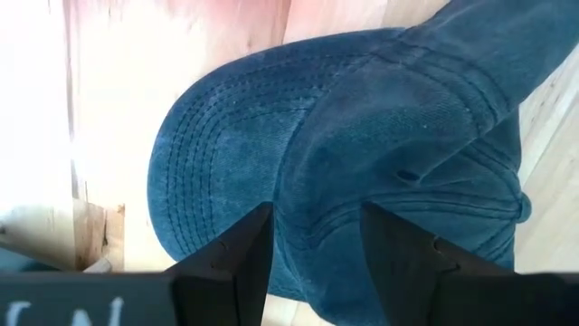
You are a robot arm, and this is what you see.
If a cover slid in from the right edge of the image, would the brim at [213, 136] be hidden before or after the cap at [362, 136]? After
If the cap at [362, 136] were spun around to face directly toward the brim at [213, 136], which side of the picture would it be facing, left or right? Left
